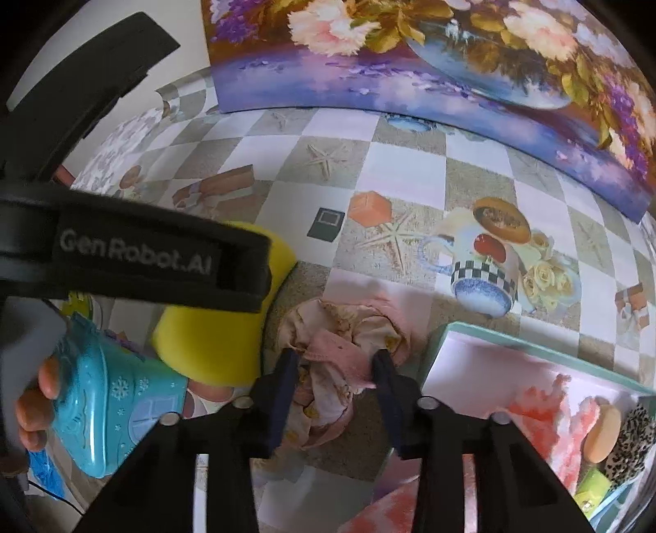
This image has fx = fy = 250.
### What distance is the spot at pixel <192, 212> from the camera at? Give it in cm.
19.4 cm.

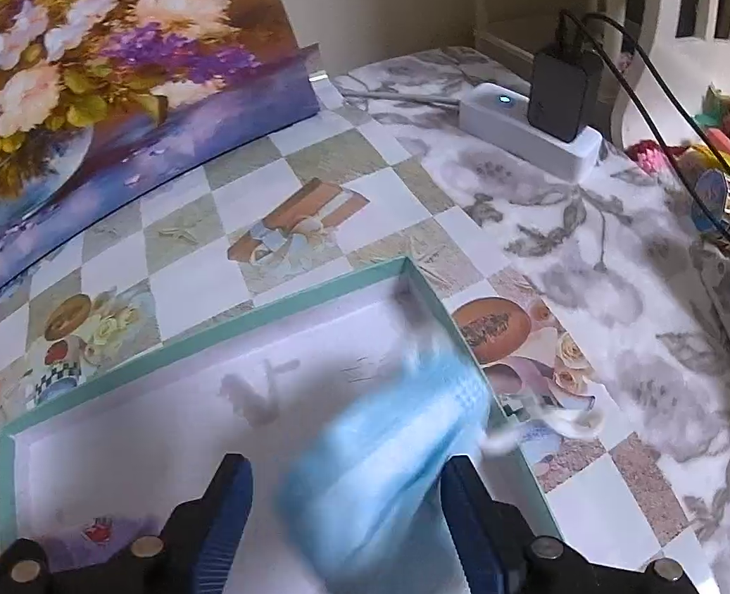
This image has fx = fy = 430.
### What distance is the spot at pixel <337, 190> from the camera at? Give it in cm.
31.7 cm.

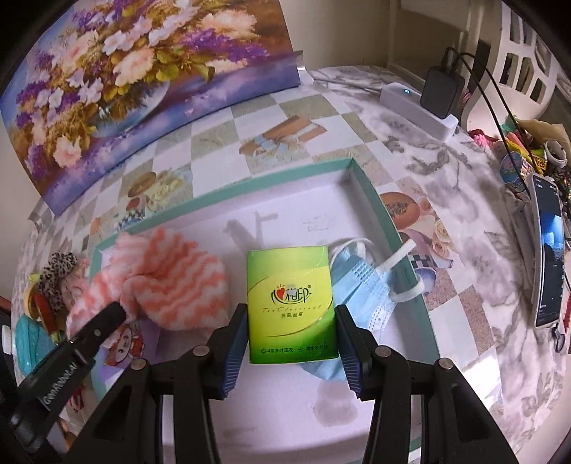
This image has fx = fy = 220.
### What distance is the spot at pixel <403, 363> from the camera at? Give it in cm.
6.5 cm.

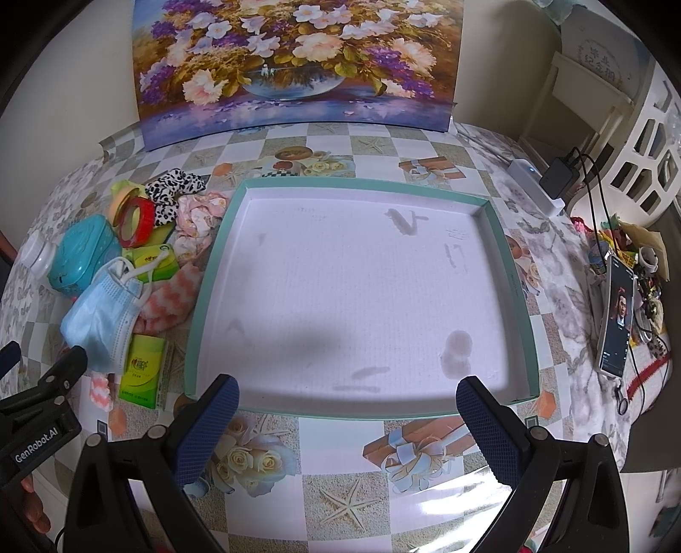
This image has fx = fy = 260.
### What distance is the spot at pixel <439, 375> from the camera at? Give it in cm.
20.6 cm.

